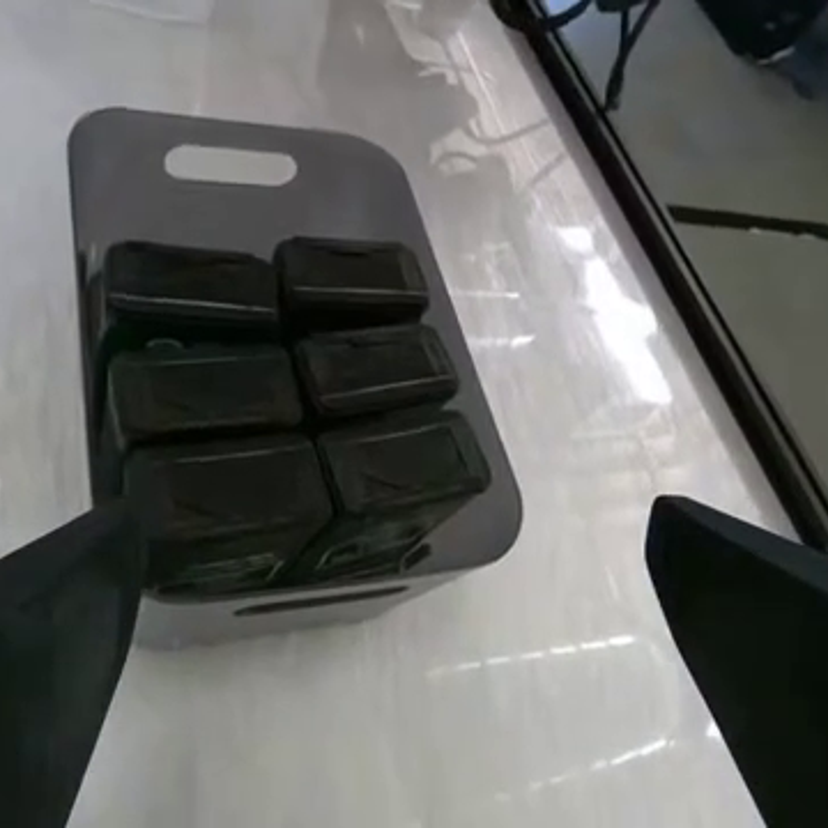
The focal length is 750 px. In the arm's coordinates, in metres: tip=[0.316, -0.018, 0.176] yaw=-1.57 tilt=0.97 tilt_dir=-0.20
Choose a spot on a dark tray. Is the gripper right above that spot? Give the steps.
Dark tray: pixel (235, 162)
Where the gripper would land: (218, 751)
Gap right in the picture ≈ -0.025 m, after correcting for the viewing angle (in raw pixels, the point is right of the landing spot)
Gap up in the picture ≈ 0.218 m
Picture right, in the arm's axes = (cos(yaw), sin(yaw)) = (cos(-1.57), sin(-1.57)) = (0.001, -1.000)
Picture up, in the arm's axes = (-sin(yaw), cos(yaw)) = (1.000, 0.001)
Move = gap right * picture right + gap up * picture up = -0.025 * (0.001, -1.000) + 0.218 * (1.000, 0.001) = (0.218, 0.025) m
New position = tip + move = (0.316, -0.018) + (0.218, 0.025) = (0.534, 0.007) m
Length of the move = sqrt(0.218^2 + 0.025^2) = 0.219 m
Lined up (within 0.02 m)? 0.219 >= 0.02, so no
